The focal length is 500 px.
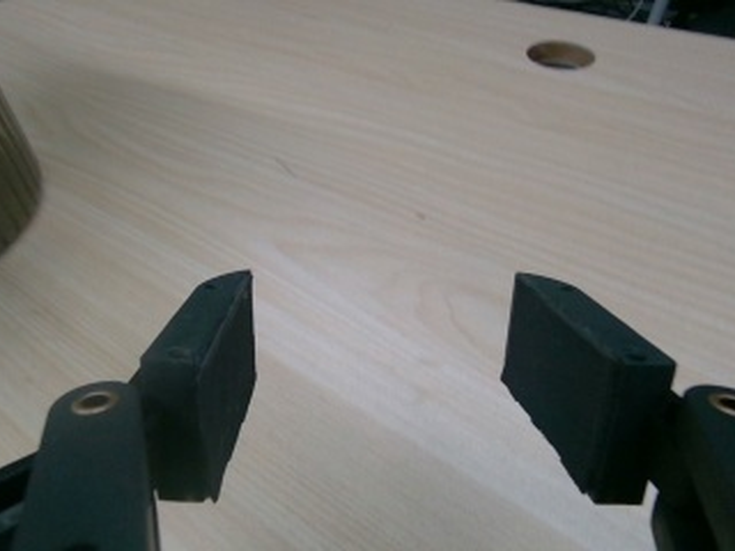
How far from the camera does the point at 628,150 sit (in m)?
0.303

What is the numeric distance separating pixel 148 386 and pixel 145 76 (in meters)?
0.382

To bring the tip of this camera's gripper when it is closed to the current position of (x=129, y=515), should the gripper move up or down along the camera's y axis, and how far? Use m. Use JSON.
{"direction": "down", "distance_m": 0.017}

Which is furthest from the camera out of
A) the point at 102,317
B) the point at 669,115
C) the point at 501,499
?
the point at 669,115

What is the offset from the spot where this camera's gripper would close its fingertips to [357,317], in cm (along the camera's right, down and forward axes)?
(-0.7, 1.2, 11.0)

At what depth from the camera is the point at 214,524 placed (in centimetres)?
16.6

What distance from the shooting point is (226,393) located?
8.0cm

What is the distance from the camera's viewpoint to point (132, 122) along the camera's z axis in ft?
1.099

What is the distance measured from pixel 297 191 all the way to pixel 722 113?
0.901ft

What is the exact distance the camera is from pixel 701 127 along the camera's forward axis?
31.8 cm

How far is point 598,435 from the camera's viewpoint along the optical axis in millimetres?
76

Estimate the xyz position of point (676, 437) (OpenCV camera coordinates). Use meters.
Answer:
(0.042, 0.022, 0.070)

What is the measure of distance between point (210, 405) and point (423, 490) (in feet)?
0.403

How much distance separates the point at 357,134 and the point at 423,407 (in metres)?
0.191

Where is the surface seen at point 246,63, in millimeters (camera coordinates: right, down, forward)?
(-96, -168, 390)

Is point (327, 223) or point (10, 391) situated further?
point (327, 223)

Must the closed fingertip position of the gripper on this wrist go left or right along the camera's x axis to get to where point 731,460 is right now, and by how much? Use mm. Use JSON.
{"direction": "right", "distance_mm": 39}

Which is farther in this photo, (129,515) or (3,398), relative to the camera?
(3,398)

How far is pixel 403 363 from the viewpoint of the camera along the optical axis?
207mm

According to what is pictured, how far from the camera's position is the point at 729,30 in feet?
2.927

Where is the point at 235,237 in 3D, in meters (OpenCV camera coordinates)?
(-0.069, -0.020, 0.258)

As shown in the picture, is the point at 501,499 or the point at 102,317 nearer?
the point at 501,499

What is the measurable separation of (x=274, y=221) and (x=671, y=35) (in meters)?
0.359

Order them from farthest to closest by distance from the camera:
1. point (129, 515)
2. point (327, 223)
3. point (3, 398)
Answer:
point (327, 223), point (3, 398), point (129, 515)

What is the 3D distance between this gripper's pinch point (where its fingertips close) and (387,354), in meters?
0.101

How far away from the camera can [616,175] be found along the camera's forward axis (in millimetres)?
288

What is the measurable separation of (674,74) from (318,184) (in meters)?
0.272
